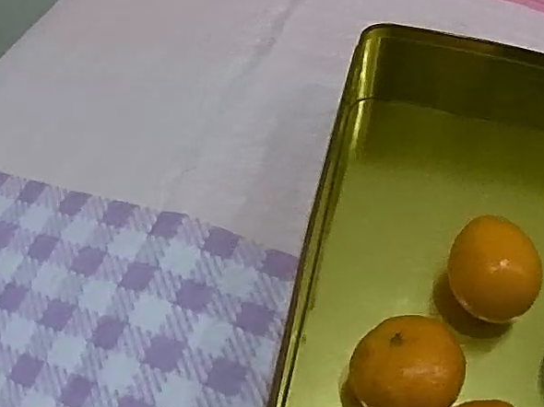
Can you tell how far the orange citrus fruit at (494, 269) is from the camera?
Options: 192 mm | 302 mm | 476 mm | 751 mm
192 mm
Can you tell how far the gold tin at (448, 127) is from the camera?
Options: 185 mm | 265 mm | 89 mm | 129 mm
265 mm
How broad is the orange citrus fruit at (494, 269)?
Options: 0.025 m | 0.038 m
0.038 m
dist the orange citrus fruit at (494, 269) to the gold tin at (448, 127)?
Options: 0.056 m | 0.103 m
0.103 m
